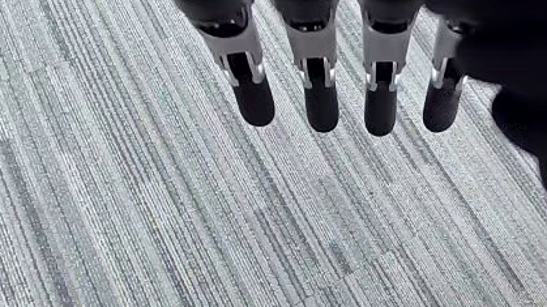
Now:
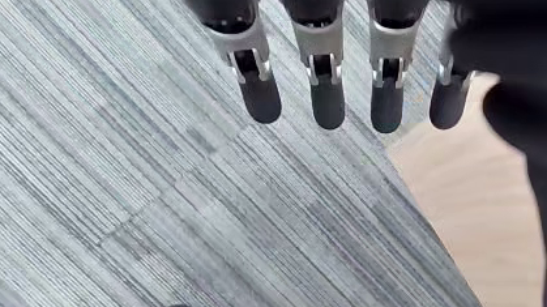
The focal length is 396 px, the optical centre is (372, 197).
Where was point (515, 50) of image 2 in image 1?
on the gripper
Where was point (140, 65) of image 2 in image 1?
[303, 175]
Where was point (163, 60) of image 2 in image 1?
[324, 173]
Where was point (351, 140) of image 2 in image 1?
[495, 286]
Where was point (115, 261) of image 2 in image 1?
out of view
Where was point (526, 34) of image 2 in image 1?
on the gripper
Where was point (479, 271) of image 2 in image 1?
out of view
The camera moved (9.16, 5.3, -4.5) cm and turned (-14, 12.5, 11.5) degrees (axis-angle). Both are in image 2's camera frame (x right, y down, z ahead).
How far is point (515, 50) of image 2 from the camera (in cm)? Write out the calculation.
Match in image 1: it moves with the camera, so can't triangulate
Depth: about 4.6 cm
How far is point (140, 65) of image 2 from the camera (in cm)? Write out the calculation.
Match in image 1: (303, 175)
Lens distortion: small
With the camera's turn undone = (303, 175) rotated by (14, -12.5, -11.5) degrees = (190, 95)
Disparity in x = 190 - 140 = 50 px
Pixels from centre = 190 - 372 = -182 px
Depth = (focal length * move right - pixels from centre * move ahead) / disparity = (396 * 9.16 - (-182) * (-4.5)) / 50 = (3627.36 - 819) / 50 = 2808.36 / 50 = 56.2 cm
